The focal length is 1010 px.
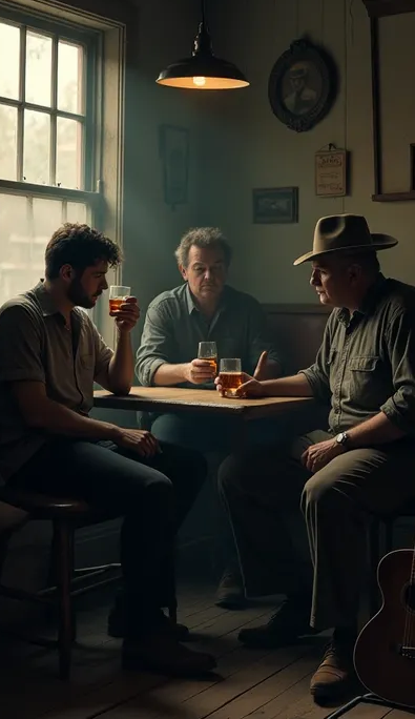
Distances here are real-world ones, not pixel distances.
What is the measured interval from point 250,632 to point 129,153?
2.36 metres

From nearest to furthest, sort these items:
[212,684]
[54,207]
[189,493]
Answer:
[212,684] → [189,493] → [54,207]

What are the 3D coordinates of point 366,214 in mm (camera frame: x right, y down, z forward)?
(751, -684, 4796)

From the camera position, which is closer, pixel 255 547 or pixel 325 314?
pixel 255 547

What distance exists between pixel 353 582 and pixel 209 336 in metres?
1.63

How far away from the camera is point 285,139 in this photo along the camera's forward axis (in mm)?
5050

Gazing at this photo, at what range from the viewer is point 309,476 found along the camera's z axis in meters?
3.80

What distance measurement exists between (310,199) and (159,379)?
133 cm

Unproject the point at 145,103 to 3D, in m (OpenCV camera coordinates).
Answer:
(-0.30, -1.24, 4.92)

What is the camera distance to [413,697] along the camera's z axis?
286 centimetres

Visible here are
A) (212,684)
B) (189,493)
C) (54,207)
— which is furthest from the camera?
(54,207)

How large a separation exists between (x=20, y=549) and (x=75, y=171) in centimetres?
174

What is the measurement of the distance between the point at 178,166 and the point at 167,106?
30 cm

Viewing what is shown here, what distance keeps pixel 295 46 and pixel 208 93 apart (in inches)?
21.7

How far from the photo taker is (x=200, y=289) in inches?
177

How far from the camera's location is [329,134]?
16.1ft

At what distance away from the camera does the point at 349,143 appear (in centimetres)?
484

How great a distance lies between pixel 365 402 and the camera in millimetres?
3537

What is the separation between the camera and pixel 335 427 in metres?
3.66

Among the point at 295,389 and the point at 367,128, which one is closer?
the point at 295,389

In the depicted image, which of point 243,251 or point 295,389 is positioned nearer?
point 295,389

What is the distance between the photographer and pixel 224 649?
3.59 meters

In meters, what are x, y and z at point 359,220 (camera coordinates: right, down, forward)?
(0.55, -0.50, 3.63)
